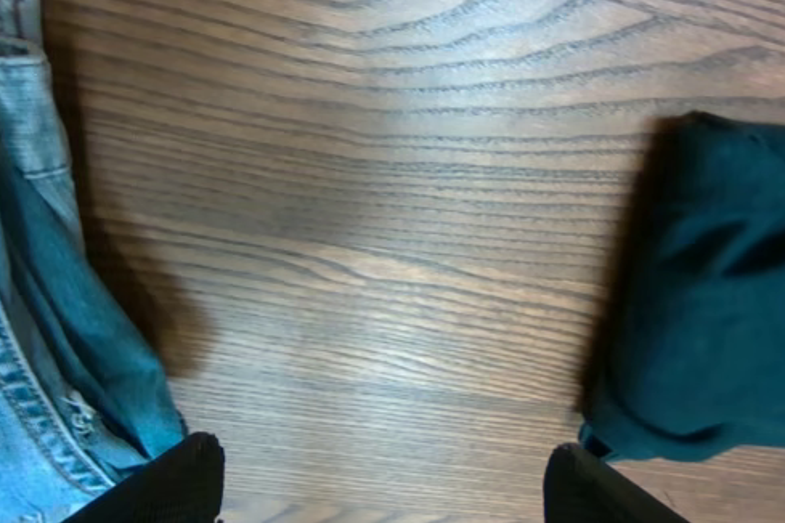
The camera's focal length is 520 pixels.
In the direction the gripper is pointing, how far off is the jeans seen at 24,413? Reply in plain English. Answer: Approx. 6.8 centimeters.
If I wanted my jaws lined up with the jeans seen at 24,413, how far would I slide sideways? Reply in plain English. Answer: It's 12.4 centimeters to the left.
